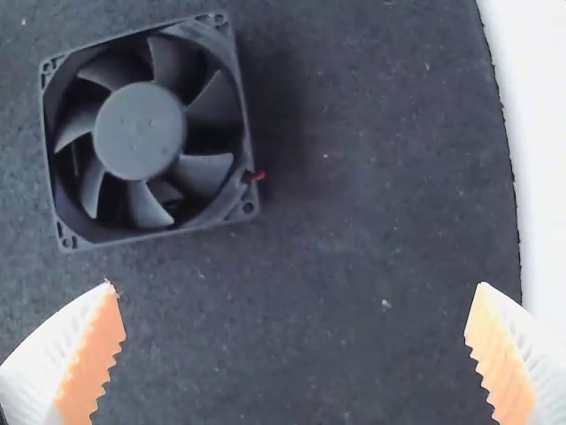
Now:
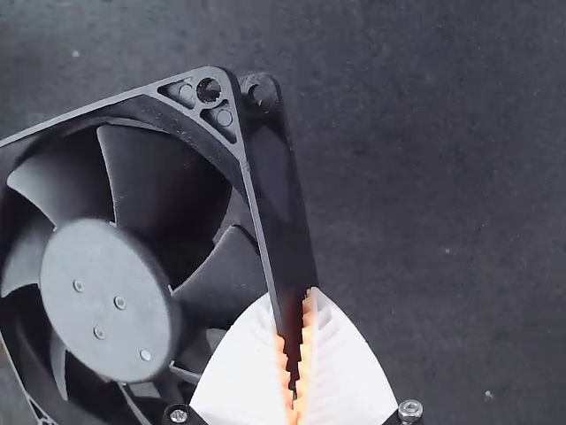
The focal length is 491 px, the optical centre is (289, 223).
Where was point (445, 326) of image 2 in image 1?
[325, 231]
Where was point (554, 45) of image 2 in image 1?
out of view
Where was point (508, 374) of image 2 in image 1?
[401, 283]
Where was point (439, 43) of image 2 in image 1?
out of view
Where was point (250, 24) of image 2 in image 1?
out of view
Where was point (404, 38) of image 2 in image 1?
out of view
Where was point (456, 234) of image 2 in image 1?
[325, 139]
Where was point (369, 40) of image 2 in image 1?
out of view
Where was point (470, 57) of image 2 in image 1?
out of view
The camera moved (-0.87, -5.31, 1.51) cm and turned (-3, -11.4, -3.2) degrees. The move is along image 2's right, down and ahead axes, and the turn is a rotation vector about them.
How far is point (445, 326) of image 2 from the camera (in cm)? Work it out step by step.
Match in image 1: (325, 231)
Lens distortion: too large to triangulate
Estimated depth ≈ 21.1 cm
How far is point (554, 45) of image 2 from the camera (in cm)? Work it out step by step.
Match in image 1: out of view, so can't triangulate
Estimated depth ≈ 17.0 cm
